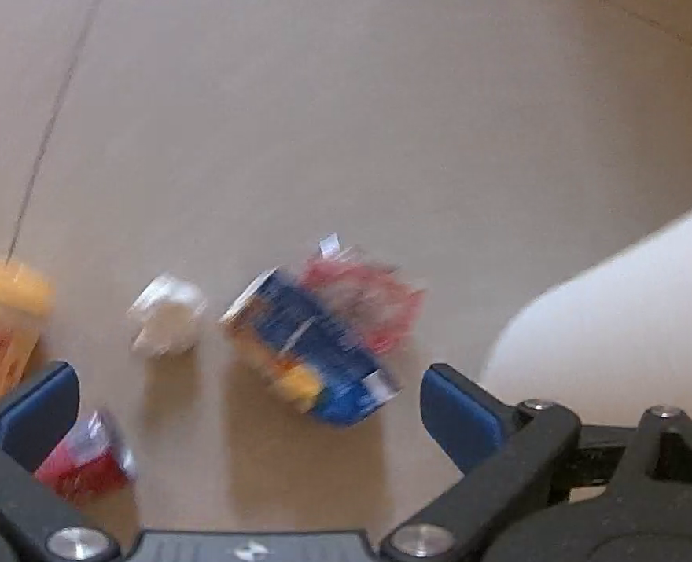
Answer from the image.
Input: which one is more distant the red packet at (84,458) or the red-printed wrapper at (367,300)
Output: red-printed wrapper
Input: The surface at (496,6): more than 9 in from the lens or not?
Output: Yes
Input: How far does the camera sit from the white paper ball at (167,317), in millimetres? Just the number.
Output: 352
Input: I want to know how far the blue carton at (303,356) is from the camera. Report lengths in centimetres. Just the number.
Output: 36.3
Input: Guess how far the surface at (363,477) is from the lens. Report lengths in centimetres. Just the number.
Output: 38.1
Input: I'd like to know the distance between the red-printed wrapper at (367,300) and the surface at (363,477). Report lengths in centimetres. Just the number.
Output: 12.5
